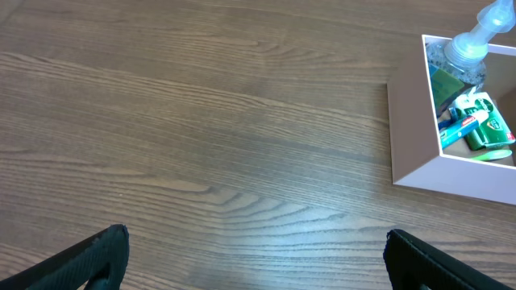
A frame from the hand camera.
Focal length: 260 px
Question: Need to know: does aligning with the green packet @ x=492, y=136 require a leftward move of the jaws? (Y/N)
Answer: N

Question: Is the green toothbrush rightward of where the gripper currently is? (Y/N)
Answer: Y

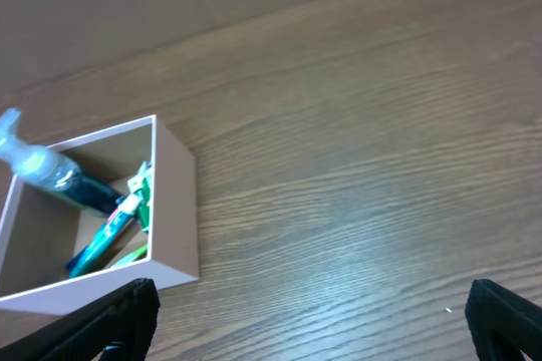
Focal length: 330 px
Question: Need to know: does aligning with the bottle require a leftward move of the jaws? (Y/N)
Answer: Y

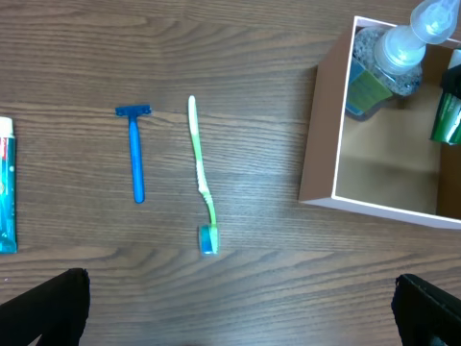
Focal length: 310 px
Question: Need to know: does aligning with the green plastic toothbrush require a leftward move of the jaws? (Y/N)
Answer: Y

